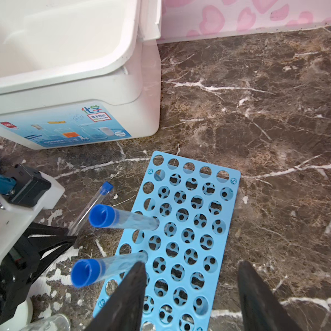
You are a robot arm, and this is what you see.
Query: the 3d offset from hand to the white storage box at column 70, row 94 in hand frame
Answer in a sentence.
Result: To land the fingertips on the white storage box at column 70, row 94, translate the gripper 14.4 centimetres to the left, 5.9 centimetres up and 18.0 centimetres forward.
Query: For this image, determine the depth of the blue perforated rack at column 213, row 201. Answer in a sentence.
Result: The distance between the lens and the blue perforated rack at column 213, row 201 is 23.4 centimetres.
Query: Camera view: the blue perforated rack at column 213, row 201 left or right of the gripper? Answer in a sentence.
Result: To line up with the blue perforated rack at column 213, row 201, the gripper must shift right.
